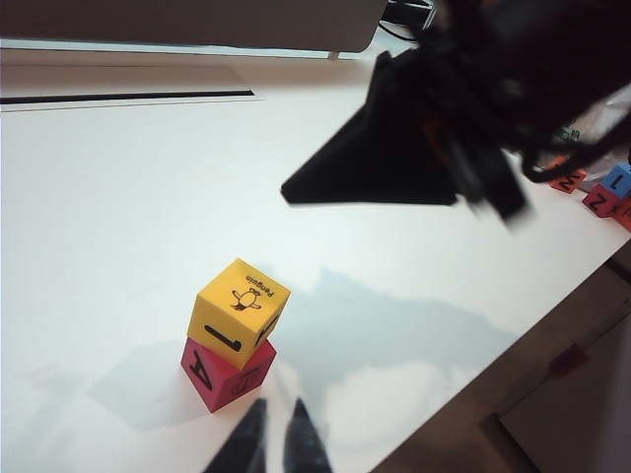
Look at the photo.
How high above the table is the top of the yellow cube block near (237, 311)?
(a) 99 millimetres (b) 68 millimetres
a
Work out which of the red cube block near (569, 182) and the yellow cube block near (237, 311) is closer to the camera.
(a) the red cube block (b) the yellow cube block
b
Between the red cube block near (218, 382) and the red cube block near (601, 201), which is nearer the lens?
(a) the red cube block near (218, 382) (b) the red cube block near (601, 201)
a
